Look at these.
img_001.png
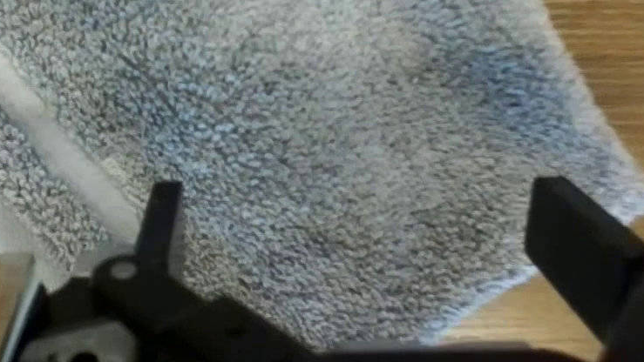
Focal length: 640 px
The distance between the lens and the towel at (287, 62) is 17.6 cm.
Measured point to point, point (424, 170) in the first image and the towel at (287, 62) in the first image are 5.3 cm apart.
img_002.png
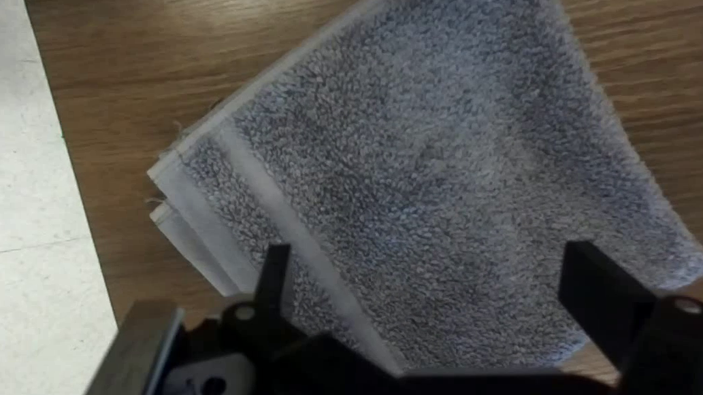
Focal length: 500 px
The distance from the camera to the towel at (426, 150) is 20.4 cm.
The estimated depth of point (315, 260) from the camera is 21.5 cm.
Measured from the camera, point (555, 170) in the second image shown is 20.9 cm away.
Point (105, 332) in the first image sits 10.2 cm from the camera.
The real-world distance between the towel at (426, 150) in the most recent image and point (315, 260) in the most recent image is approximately 6.6 cm.
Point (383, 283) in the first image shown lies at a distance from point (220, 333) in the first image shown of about 11.7 cm.
